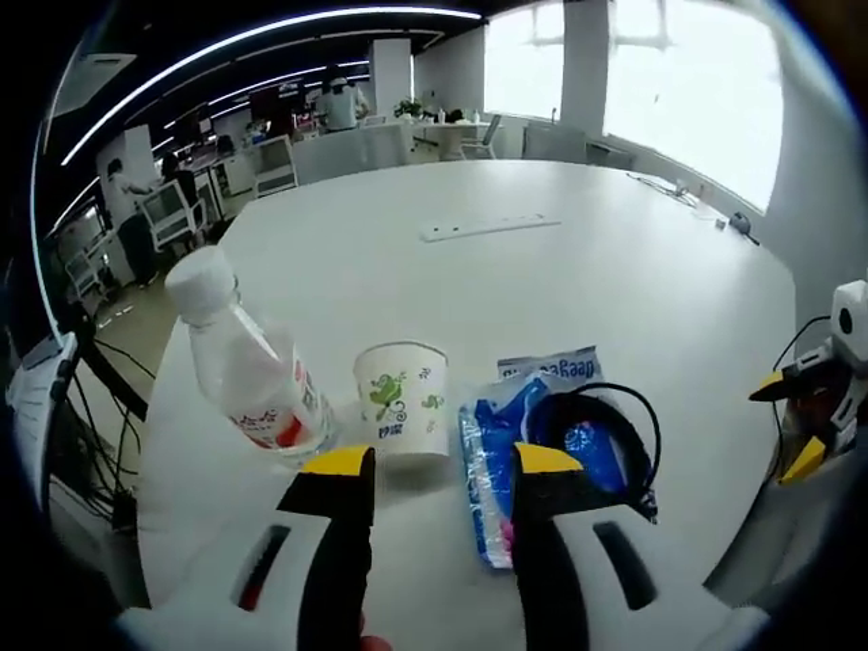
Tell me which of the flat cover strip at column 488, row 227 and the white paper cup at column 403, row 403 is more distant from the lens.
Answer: The flat cover strip.
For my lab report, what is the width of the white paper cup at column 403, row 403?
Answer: 5.9cm.
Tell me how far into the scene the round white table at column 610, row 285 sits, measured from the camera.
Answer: 36.7cm.
